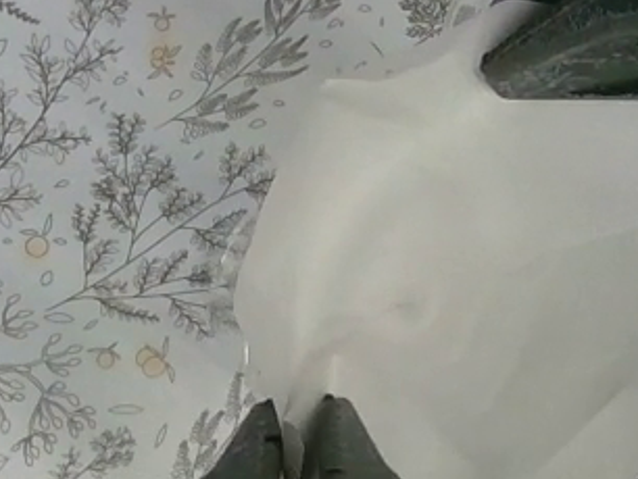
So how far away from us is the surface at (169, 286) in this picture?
roughly 34.8 centimetres
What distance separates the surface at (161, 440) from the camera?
roughly 34.2 centimetres
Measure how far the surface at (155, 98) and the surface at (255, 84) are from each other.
roughly 4.4 centimetres
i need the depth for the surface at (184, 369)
roughly 34.7 centimetres
